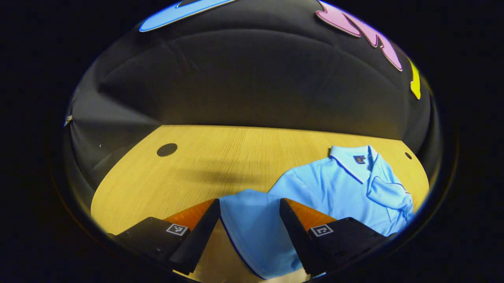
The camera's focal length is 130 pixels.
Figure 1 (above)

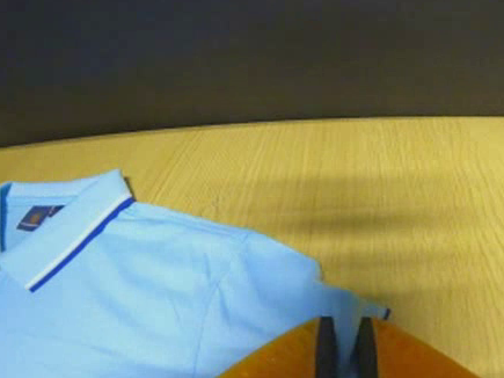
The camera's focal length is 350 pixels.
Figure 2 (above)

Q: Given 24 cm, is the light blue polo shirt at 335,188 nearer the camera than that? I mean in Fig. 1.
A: Yes
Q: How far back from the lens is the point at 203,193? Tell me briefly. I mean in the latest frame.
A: Roughly 24.8 cm.
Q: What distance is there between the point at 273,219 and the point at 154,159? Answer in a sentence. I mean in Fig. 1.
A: My estimate is 26.4 cm.
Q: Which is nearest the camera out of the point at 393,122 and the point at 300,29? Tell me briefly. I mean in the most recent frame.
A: Looks like the point at 300,29.
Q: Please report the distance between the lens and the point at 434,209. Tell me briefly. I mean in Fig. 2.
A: About 18.5 cm.
